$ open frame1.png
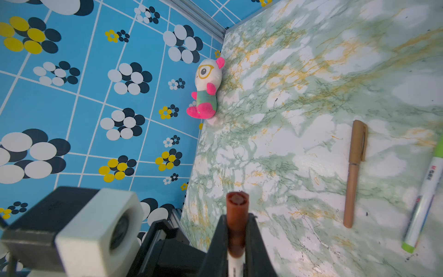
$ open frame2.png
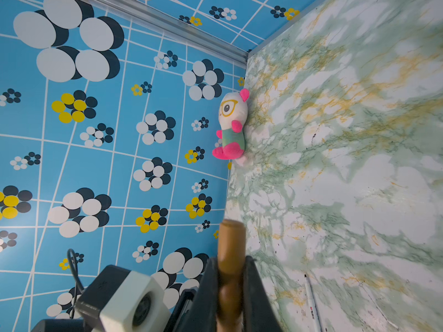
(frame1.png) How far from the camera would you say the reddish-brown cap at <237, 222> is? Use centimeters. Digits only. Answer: 7.8
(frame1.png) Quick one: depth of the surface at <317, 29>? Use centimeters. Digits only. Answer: 30.7
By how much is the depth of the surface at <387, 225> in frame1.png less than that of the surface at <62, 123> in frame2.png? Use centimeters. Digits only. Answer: 32.2
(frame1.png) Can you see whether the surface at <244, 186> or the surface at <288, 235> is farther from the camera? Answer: surface at <244, 186>
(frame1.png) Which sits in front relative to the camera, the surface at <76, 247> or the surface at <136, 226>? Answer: surface at <76, 247>
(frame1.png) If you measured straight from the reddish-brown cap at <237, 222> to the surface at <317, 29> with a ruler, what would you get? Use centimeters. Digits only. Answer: 36.8
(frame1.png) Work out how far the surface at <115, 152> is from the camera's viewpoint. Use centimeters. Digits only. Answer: 50.9
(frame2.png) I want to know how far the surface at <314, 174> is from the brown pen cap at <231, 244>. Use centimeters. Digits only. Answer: 30.0
